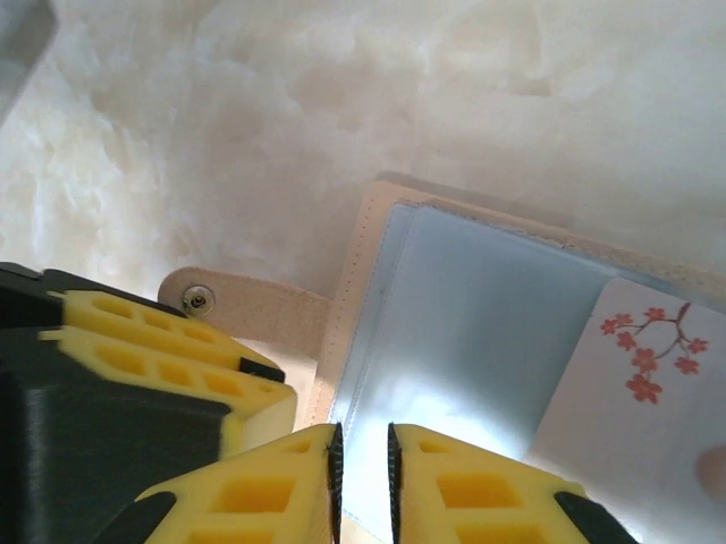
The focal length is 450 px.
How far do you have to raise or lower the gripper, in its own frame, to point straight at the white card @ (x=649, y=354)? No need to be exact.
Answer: up by 15 millimetres
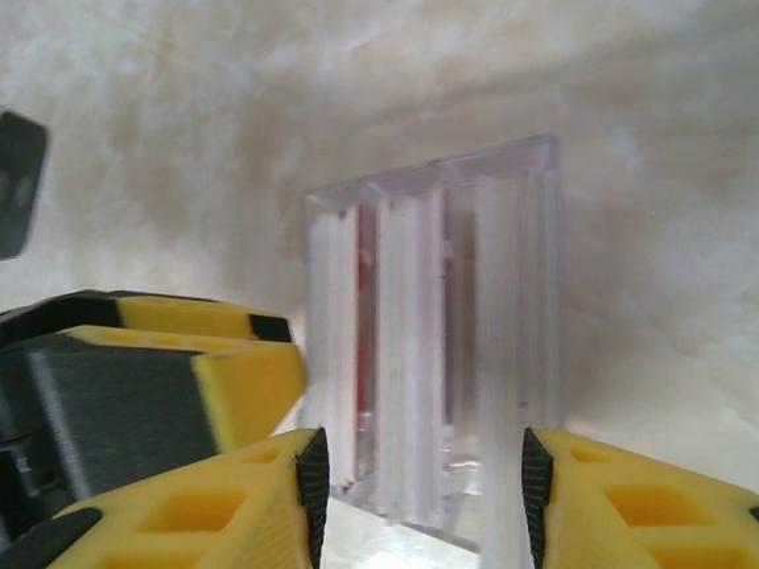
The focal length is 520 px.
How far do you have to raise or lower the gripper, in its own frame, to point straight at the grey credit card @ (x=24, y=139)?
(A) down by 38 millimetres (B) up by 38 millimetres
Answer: B
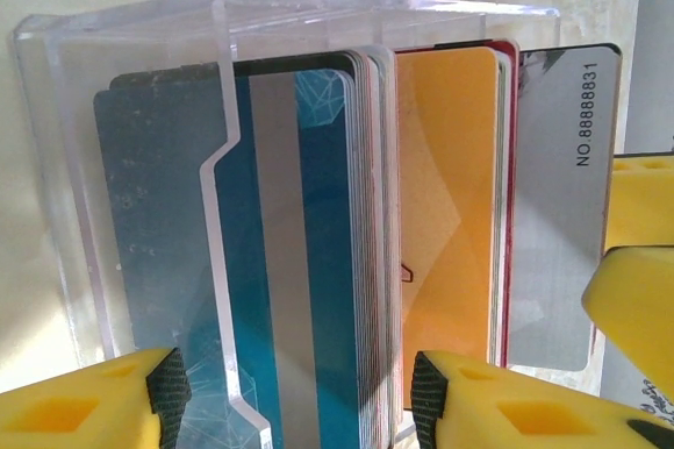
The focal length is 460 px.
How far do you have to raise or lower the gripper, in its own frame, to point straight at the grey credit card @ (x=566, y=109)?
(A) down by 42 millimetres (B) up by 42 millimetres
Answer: B
